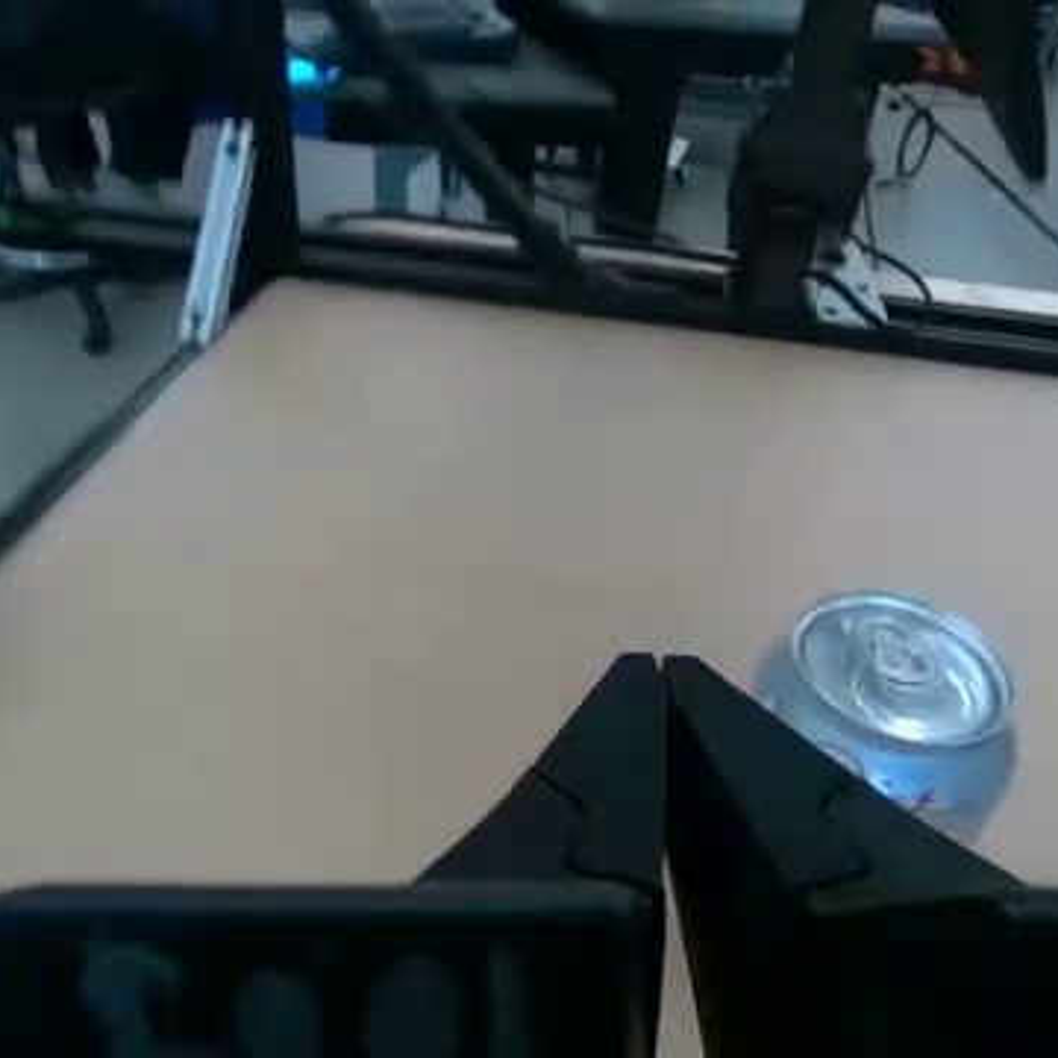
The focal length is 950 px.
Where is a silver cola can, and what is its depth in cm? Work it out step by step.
Position in the image: (883, 680)
Endpoints: (800, 618), (1013, 770)
Size in pixels = sqrt((1013 - 800)**2 + (770 - 618)**2) = 262 px
True size ~ 6.1 cm
Distance from the camera = focal length * true size / size in pixels = 950 * 6.1 / 262 = 22.1 cm
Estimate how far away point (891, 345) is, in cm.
68.4
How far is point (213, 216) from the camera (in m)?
0.620
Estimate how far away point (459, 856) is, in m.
0.063
